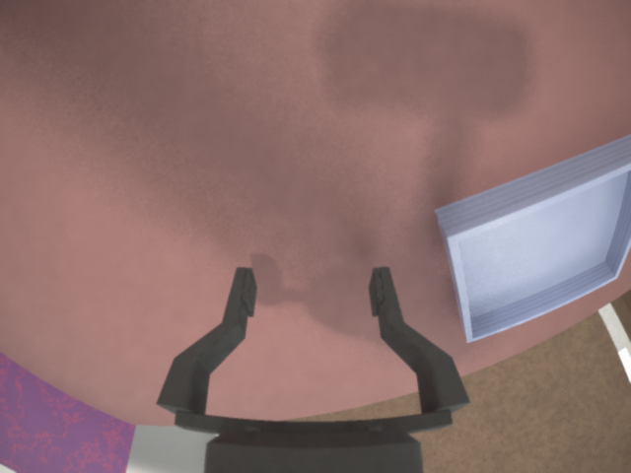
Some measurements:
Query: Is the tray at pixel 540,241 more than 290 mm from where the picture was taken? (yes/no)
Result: no
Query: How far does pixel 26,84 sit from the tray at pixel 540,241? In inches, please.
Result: 10.1 in
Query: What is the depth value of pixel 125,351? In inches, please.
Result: 9.2 in
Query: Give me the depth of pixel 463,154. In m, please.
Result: 0.101 m
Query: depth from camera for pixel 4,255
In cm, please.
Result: 15.0 cm
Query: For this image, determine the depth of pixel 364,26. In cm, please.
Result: 7.3 cm
